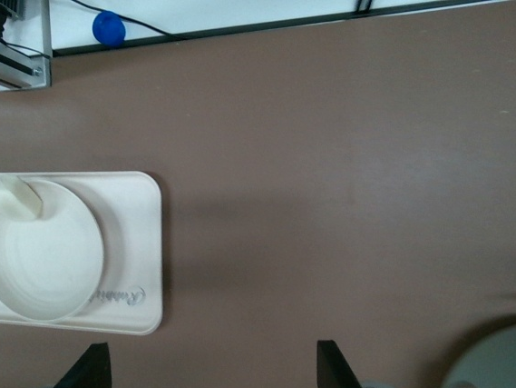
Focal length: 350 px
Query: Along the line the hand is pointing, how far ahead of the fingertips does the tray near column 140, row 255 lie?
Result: 12.4 inches
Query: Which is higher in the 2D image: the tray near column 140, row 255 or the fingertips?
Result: the tray near column 140, row 255
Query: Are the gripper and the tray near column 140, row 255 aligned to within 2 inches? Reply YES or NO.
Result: NO
